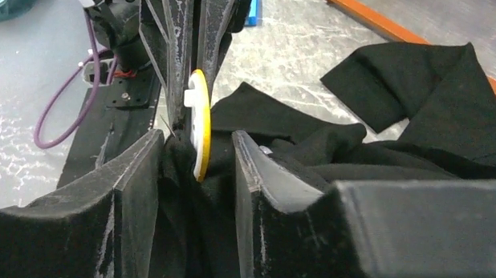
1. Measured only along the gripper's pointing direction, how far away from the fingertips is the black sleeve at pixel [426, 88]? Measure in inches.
8.0 in.
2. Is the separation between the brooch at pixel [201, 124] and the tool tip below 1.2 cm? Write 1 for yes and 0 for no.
0
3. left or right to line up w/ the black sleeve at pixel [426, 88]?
Right.
